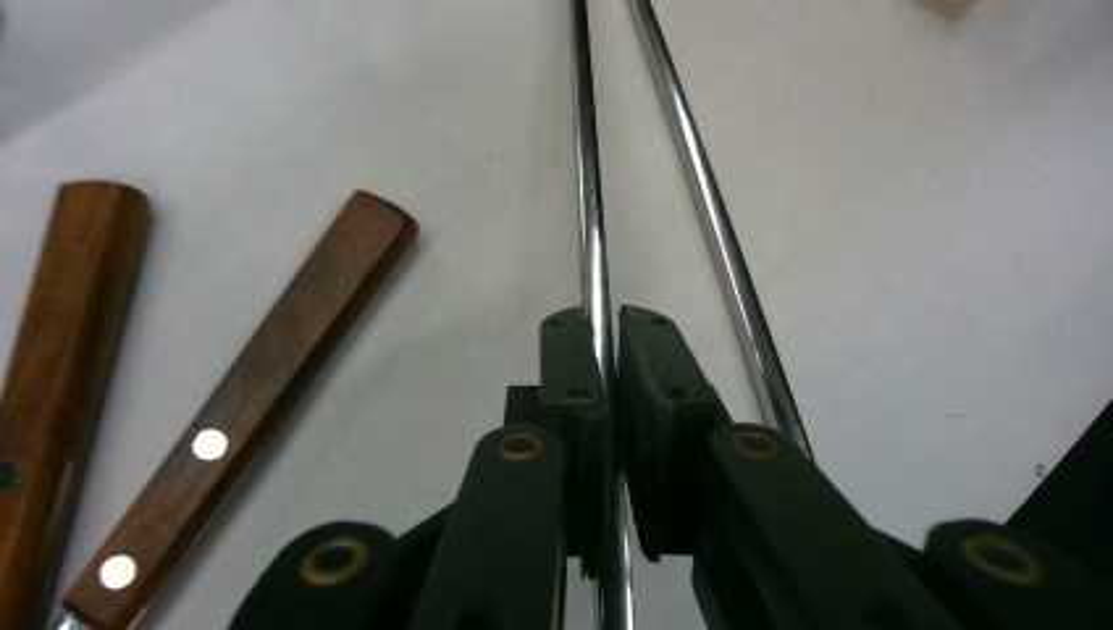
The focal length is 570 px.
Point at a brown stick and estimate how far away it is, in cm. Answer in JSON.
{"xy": [366, 242], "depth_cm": 12.3}
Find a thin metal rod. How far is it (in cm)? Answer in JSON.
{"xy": [752, 329], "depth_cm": 13.5}
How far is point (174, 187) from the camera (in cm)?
13.2
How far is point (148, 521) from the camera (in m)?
0.107
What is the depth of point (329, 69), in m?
0.142
